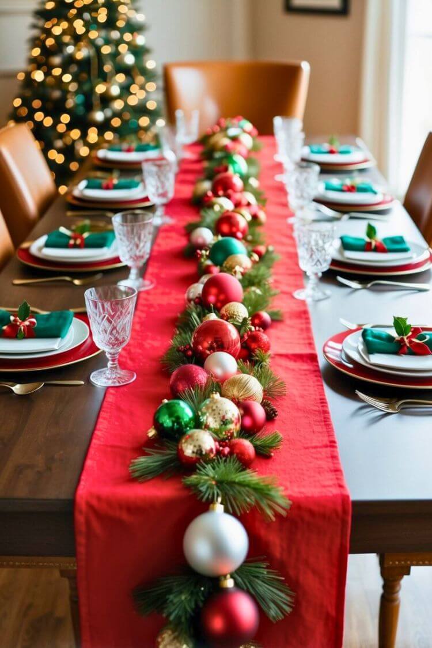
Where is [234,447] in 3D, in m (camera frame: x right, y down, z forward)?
(0.02, 0.15, 0.91)

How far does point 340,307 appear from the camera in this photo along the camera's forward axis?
1437 millimetres

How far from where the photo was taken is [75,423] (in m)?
1.06

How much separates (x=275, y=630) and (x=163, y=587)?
0.15 metres

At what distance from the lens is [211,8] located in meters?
4.73

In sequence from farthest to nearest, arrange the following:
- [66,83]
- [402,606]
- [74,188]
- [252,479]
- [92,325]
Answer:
[66,83] > [74,188] > [402,606] > [92,325] > [252,479]

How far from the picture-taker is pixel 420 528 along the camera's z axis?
0.89 m

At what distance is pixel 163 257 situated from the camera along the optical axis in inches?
69.4

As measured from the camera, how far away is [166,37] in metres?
4.80

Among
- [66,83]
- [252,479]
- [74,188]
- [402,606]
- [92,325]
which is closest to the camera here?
[252,479]

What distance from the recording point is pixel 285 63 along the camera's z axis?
11.0 feet

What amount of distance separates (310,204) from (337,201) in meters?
0.07

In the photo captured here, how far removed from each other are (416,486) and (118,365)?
21.1 inches

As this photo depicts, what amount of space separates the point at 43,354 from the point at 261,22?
13.5ft

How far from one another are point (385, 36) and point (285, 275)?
2676 millimetres

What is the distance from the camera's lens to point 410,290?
152 centimetres

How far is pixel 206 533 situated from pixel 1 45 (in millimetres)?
4365

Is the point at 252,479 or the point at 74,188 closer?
the point at 252,479

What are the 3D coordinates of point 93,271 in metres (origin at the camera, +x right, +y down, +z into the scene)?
(-0.27, -0.12, 1.66)

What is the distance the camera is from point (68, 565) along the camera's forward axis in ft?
3.21

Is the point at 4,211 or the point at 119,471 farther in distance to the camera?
the point at 4,211

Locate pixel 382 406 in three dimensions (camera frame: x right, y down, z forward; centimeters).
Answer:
(24, 12, 108)

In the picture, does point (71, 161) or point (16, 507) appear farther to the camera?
point (71, 161)
